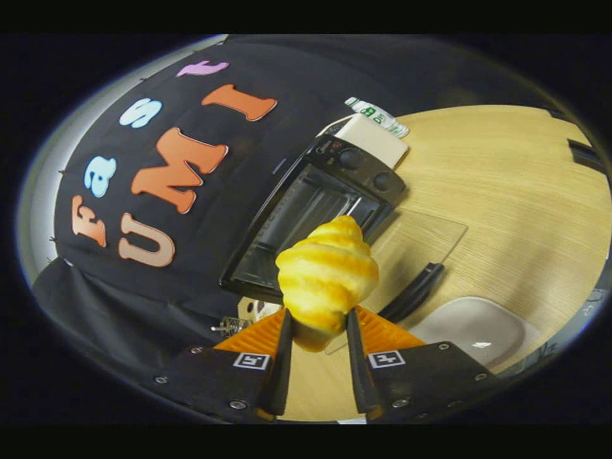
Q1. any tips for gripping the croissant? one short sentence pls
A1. Grip it gently so it doesn't get crushed.

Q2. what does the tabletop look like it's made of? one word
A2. Wood

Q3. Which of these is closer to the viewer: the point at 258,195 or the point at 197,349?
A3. the point at 197,349

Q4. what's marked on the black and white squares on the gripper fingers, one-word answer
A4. Tags

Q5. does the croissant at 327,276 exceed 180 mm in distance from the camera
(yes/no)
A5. no

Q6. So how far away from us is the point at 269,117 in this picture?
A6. 658 mm

